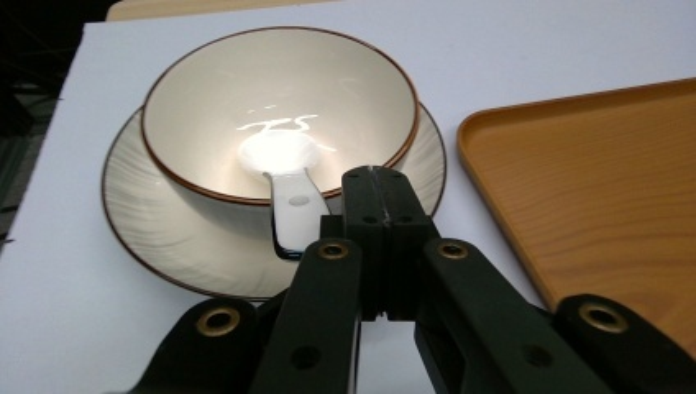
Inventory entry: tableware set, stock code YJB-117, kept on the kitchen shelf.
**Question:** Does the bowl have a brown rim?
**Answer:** Yes, the bowl has a thin brown line around its rim.

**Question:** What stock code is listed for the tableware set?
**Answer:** The stock code listed for the tableware set is YJB-117.

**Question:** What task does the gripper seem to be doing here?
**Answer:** The gripper seems to be picking up or placing a white spoon at a bowl.

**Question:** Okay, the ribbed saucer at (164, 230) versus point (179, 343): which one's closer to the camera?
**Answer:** point (179, 343)

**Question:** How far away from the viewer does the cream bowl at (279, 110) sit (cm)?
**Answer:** 19.5

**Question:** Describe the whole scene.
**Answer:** A cream bowl with a white spoon in it sits on a matching plate on a white surface. A brown tray with a wood-grain look lies to the right. A black gripper reaches in from the bottom of the photo.

